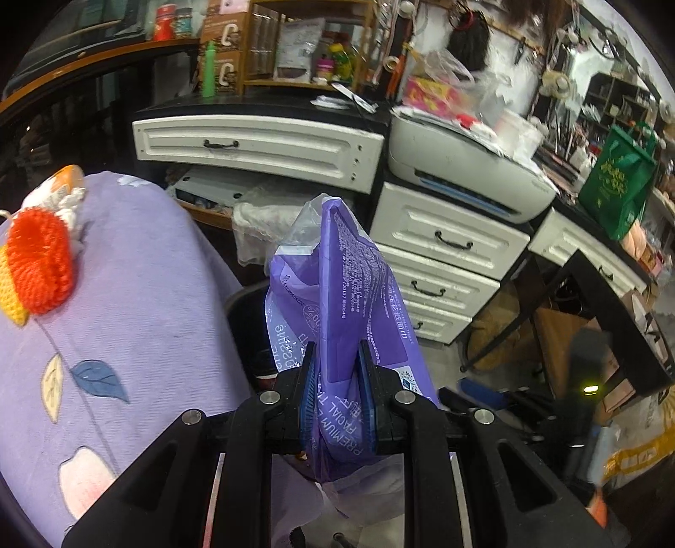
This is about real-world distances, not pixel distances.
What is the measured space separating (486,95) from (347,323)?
726mm

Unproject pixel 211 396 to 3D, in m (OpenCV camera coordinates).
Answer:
(-0.068, 0.061, 0.117)

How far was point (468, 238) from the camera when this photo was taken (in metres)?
0.601

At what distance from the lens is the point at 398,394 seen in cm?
7.8

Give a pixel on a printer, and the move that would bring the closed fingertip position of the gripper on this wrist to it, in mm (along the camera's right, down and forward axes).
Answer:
[464,173], offset (261, -262, 325)

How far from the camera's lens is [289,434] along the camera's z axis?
0.065 m

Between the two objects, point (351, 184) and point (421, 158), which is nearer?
point (421, 158)

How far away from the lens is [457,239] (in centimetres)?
61.2

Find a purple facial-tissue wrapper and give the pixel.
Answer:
(342, 295)

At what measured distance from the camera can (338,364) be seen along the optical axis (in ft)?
0.337

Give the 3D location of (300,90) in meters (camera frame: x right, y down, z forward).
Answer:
(-0.109, -0.548, 0.583)

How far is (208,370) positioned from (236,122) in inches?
23.36

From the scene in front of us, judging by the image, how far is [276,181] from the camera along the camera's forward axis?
0.770 meters

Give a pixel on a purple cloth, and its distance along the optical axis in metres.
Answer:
(127, 316), 0.133 metres

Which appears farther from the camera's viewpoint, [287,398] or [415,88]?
[415,88]

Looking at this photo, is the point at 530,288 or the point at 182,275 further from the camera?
the point at 530,288

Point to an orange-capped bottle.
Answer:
(63, 181)

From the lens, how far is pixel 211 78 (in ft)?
1.739

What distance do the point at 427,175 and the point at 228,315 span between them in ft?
1.568

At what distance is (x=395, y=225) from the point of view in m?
0.631

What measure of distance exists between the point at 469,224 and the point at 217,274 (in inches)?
22.21
